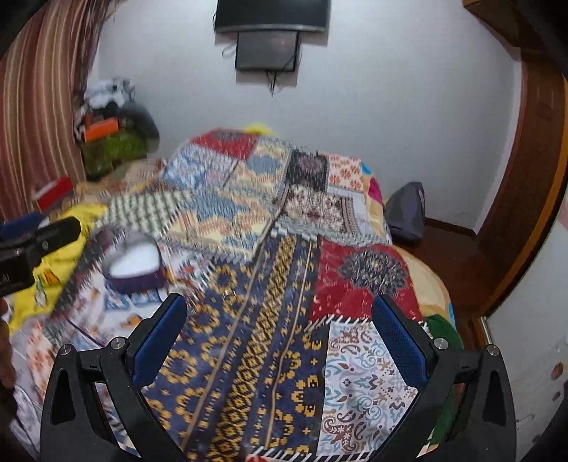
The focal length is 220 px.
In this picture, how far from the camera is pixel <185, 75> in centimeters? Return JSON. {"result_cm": 120.7}
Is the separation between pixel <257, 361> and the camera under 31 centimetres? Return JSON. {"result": true}
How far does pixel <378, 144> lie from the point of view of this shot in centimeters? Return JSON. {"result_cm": 132.1}
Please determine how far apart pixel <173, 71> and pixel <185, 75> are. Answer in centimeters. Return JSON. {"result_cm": 12.1}
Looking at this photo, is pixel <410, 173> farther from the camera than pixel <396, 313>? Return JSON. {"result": true}
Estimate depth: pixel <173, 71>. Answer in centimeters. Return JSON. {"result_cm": 118.4}
